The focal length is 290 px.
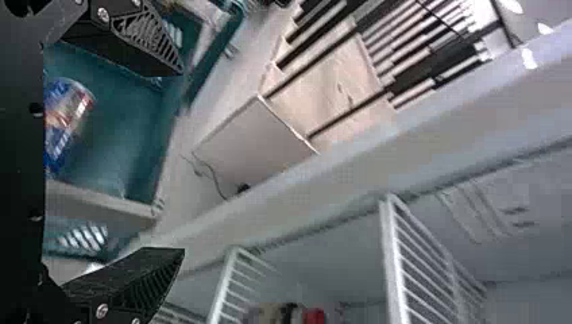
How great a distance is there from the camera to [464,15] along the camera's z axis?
3175mm

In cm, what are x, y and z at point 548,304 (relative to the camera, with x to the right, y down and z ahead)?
(38.9, 21.7, 44.0)

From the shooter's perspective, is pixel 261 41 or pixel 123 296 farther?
pixel 261 41

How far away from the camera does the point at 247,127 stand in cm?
128.7

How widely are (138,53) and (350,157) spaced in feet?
0.810

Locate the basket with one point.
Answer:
(138, 118)

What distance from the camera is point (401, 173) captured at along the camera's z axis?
33.3 centimetres

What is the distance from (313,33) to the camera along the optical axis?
134.7 cm

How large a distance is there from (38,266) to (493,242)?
1.593 feet

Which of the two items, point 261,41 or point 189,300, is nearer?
point 189,300

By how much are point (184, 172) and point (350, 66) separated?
173.5cm

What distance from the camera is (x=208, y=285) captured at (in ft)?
2.138

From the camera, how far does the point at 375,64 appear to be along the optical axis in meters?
3.576

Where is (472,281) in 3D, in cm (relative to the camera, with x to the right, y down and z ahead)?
(29.1, 19.3, 46.4)

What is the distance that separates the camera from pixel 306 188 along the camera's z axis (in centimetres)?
37.9

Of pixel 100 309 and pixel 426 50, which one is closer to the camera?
pixel 100 309

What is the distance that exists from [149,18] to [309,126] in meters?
1.306

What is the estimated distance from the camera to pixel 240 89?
1452mm
